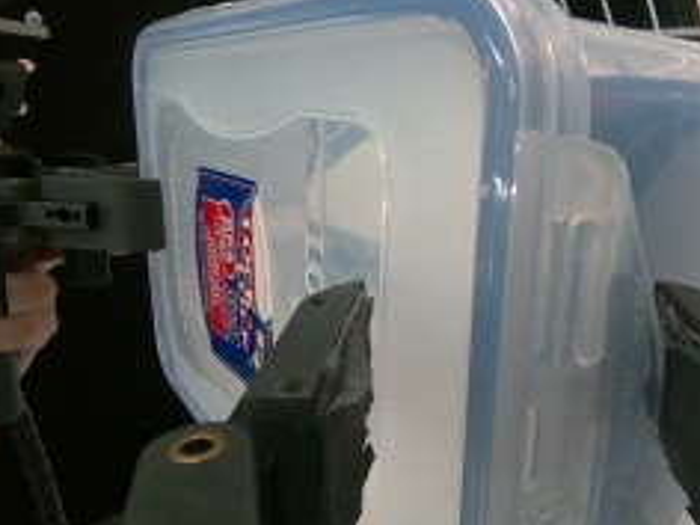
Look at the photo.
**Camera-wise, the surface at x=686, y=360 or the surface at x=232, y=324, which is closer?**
surface at x=686, y=360

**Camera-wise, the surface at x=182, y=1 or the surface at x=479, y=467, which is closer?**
surface at x=479, y=467

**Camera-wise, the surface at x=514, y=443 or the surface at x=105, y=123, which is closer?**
surface at x=514, y=443

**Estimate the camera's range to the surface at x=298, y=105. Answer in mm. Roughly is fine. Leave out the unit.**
146

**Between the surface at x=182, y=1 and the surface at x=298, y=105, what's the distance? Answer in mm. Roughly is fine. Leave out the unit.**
1117

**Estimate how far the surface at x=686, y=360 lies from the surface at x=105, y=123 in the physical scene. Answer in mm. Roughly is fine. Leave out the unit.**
1185

